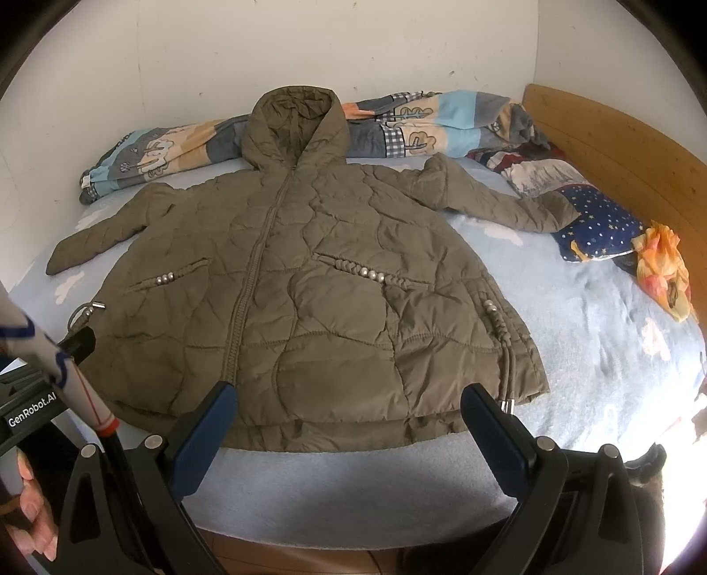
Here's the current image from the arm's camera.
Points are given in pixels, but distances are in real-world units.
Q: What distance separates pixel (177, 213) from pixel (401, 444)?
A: 481 millimetres
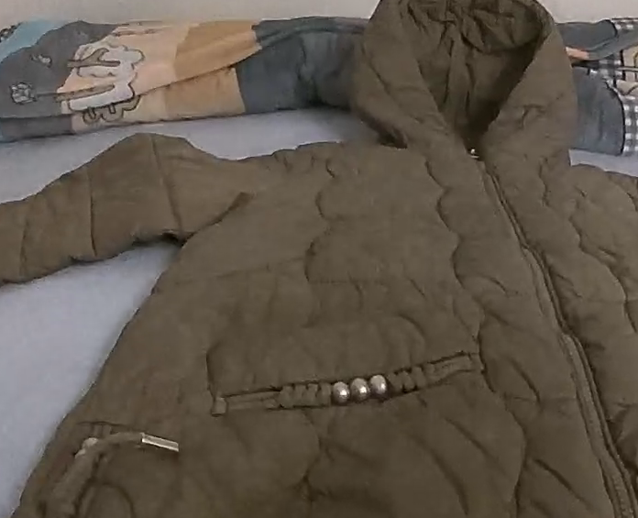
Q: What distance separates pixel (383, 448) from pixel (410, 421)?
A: 21 millimetres
